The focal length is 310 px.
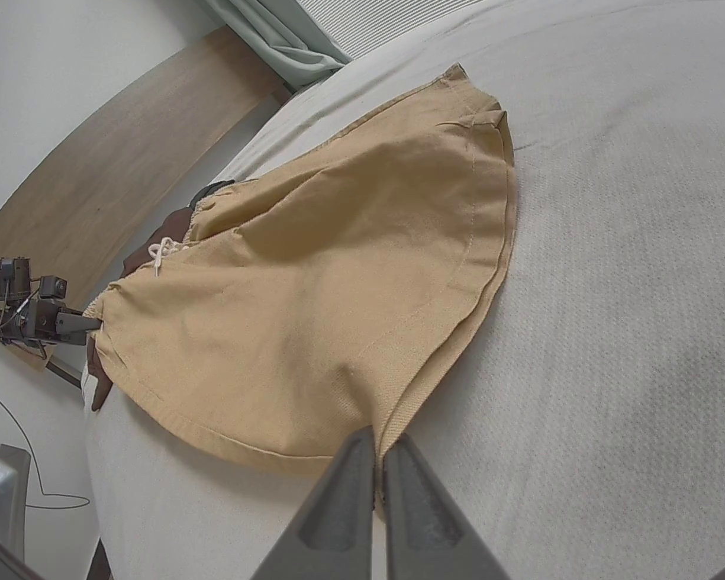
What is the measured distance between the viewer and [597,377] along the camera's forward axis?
0.290ft

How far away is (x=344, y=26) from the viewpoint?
0.983 metres

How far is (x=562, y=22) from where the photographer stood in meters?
0.268

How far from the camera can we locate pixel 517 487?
86 millimetres

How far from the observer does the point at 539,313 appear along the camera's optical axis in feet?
0.380

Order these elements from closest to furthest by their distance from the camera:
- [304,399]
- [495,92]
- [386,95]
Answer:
[304,399]
[495,92]
[386,95]

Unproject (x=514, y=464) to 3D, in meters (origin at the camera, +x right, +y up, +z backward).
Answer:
(0.051, -0.061, -0.091)

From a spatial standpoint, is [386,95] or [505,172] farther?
[386,95]

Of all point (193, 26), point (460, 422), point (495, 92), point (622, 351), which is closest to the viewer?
point (622, 351)

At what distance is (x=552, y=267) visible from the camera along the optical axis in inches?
4.83

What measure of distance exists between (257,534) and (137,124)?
1230 millimetres

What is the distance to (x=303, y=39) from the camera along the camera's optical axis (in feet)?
3.340

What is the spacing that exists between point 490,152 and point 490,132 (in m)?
0.013

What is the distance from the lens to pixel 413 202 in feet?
0.603

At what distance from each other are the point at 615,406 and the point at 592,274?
5.5 centimetres

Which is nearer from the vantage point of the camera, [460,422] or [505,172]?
[460,422]

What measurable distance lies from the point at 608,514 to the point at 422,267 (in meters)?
0.133

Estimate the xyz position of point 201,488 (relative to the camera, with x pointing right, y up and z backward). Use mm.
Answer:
(-110, -136, -177)

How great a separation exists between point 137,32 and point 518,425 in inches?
61.56

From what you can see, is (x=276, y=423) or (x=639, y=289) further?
(x=276, y=423)

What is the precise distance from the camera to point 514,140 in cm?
18.7

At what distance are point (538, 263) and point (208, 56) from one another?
1.470 m

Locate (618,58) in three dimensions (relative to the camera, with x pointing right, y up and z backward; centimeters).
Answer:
(21.9, 19.6, -16.9)
